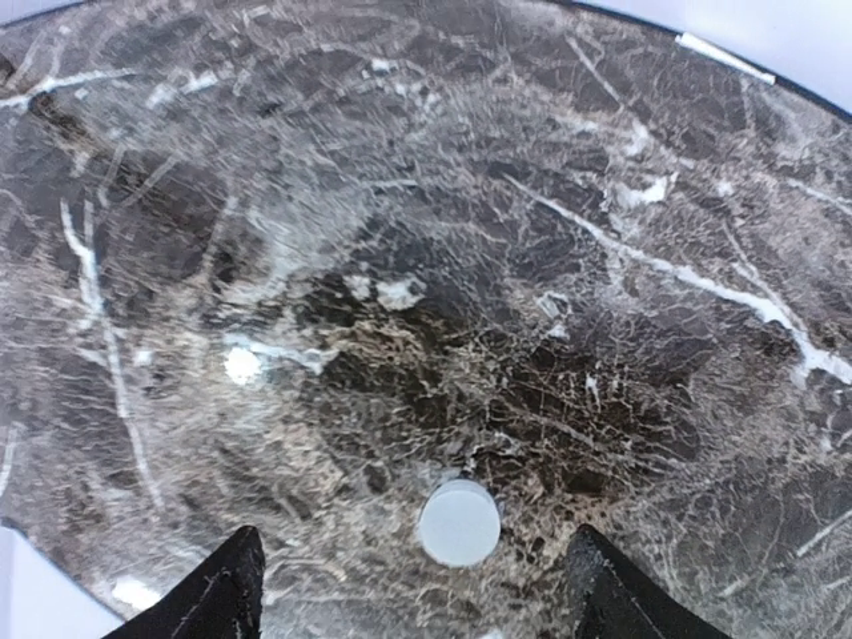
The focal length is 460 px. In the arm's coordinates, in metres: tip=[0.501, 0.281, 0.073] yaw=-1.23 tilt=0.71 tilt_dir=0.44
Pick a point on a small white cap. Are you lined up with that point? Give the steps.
Small white cap: at (459, 518)
Going straight down, the gripper lands at: (424, 528)
Gap right in the picture ≈ 0.010 m
Gap up in the picture ≈ 0.003 m
Picture right, in the arm's axes = (cos(yaw), sin(yaw)) = (cos(-1.23), sin(-1.23)) = (0.334, -0.942)
Picture up, in the arm's axes = (-sin(yaw), cos(yaw)) = (0.942, 0.334)
Move = gap right · picture right + gap up · picture up = 0.010 · (0.334, -0.942) + 0.003 · (0.942, 0.334) = (0.006, -0.008) m
New position = tip + move = (0.501, 0.281) + (0.006, -0.008) = (0.507, 0.273) m
Distance to move = √(0.006² + (-0.008)²) = 0.010 m
Lined up (within 0.02 m)? 0.010 < 0.02, so yes
